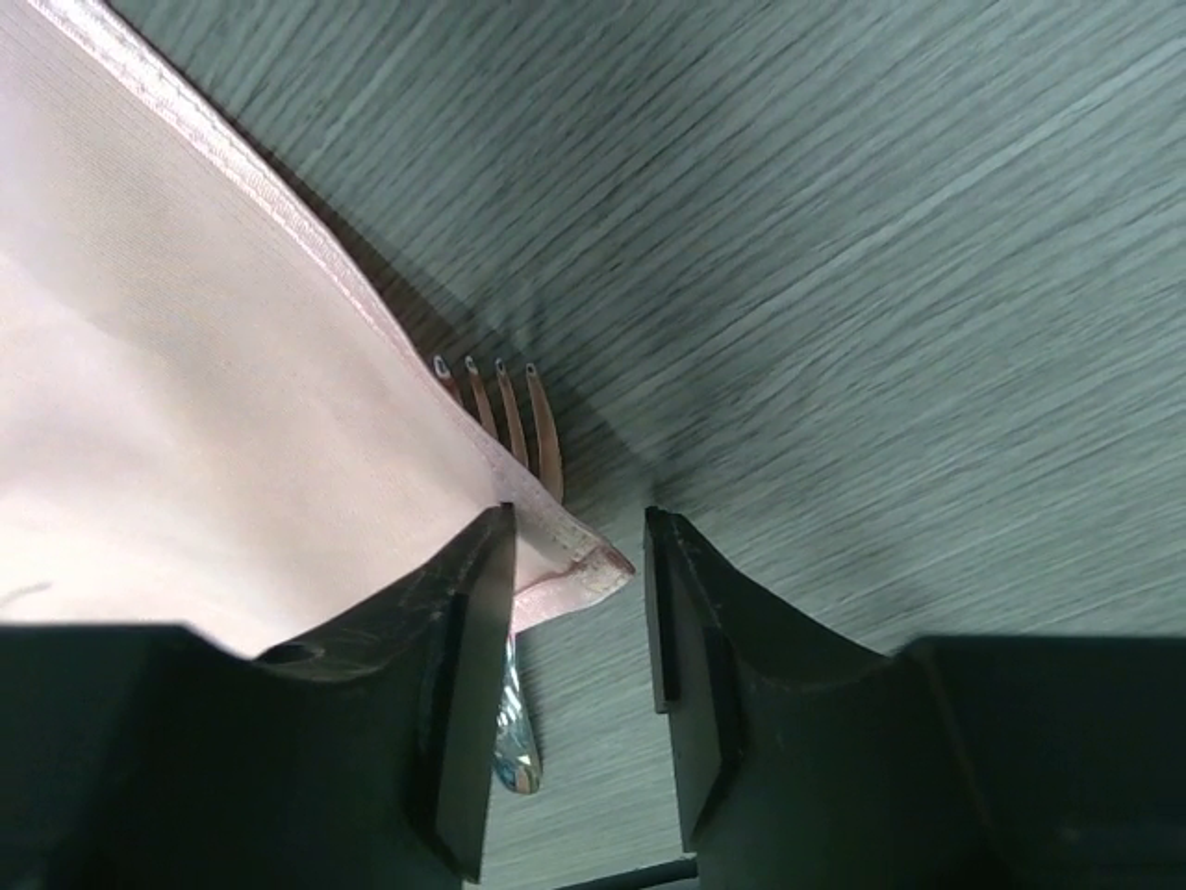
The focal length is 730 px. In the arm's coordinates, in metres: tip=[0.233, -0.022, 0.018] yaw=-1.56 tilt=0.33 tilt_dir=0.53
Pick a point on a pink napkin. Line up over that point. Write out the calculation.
Pink napkin: pixel (236, 453)
Where the gripper would land: (582, 531)
Gap right in the image ≈ -0.081 m
Gap up in the image ≈ 0.005 m
Image right, in the arm's axes = (cos(yaw), sin(yaw)) = (cos(-1.56), sin(-1.56)) = (0.011, -1.000)
Image up, in the arm's axes = (-sin(yaw), cos(yaw)) = (1.000, 0.011)
Move = gap right · image right + gap up · image up = -0.081 · (0.011, -1.000) + 0.005 · (1.000, 0.011) = (0.004, 0.081) m
New position = tip + move = (0.233, -0.022) + (0.004, 0.081) = (0.237, 0.059) m
Distance to move = √(0.004² + 0.081²) = 0.081 m
Lined up already (within 0.02 m)? 0.081 ≥ 0.02, so no
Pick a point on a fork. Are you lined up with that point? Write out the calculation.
Fork: pixel (516, 751)
Where the gripper would land: (582, 531)
Gap right in the image ≈ -0.022 m
Gap up in the image ≈ -0.095 m
Image right, in the arm's axes = (cos(yaw), sin(yaw)) = (cos(-1.56), sin(-1.56)) = (0.011, -1.000)
Image up, in the arm's axes = (-sin(yaw), cos(yaw)) = (1.000, 0.011)
Move = gap right · image right + gap up · image up = -0.022 · (0.011, -1.000) + (-0.095) · (1.000, 0.011) = (-0.095, 0.021) m
New position = tip + move = (0.233, -0.022) + (-0.095, 0.021) = (0.138, -0.001) m
Distance to move = √((-0.095)² + 0.021²) = 0.097 m
Lined up (within 0.02 m)? 0.097 ≥ 0.02, so no
